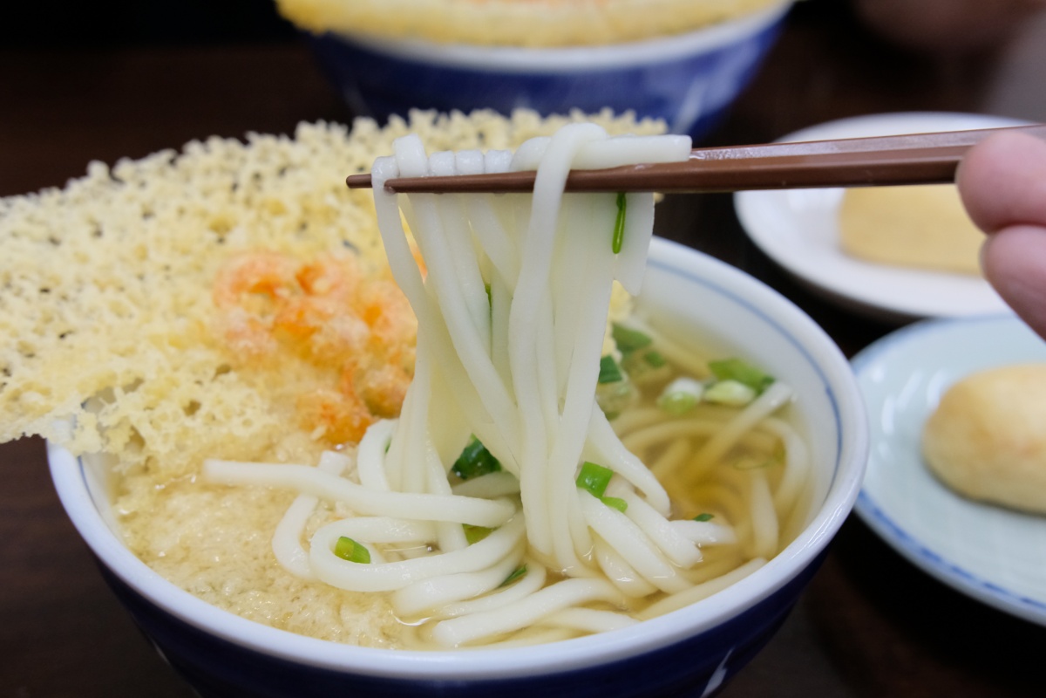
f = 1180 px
The orange shrimp at (x=323, y=333) is approximately 4.7 cm in width.
Relative to the camera, the bowl rim at (x=543, y=652) sits at a depth of 20.2 cm.
